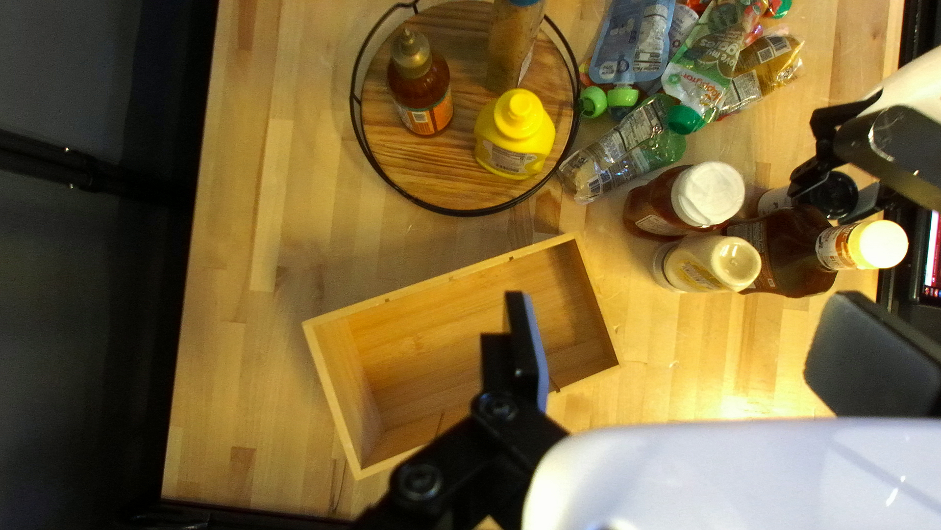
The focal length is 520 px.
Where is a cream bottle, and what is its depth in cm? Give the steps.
Location: (707, 265)
Edges: (707, 235), (707, 292)
Apparent span = 292 - 235 = 57 px
Physical span ≈ 5.3 cm
Depth = focal length · physical span / apparent span = 520 · 5.3 / 57 = 48.4 cm
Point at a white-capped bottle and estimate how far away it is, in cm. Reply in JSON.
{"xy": [707, 193], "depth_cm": 42.2}
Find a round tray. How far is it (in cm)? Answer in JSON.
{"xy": [456, 181], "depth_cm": 55.2}
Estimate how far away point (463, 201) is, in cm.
55.3
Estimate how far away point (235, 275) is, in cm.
57.9
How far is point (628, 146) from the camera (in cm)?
54.4
